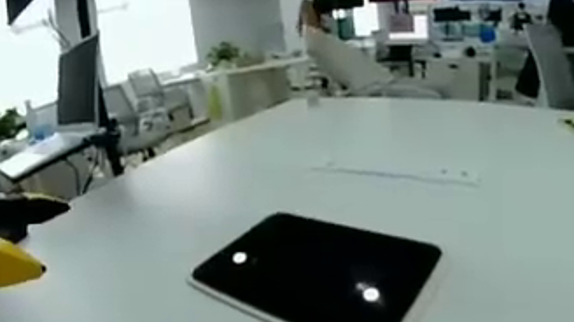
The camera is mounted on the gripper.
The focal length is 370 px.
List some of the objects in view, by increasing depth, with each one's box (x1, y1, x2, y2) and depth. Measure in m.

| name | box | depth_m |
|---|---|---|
| computer monitor | [58, 35, 100, 130] | 0.775 |
| gray office chair | [303, 28, 446, 100] | 2.100 |
| gray office chair | [105, 86, 172, 158] | 2.958 |
| gray office chair | [128, 68, 189, 114] | 3.571 |
| green potted plant | [206, 42, 242, 70] | 3.956 |

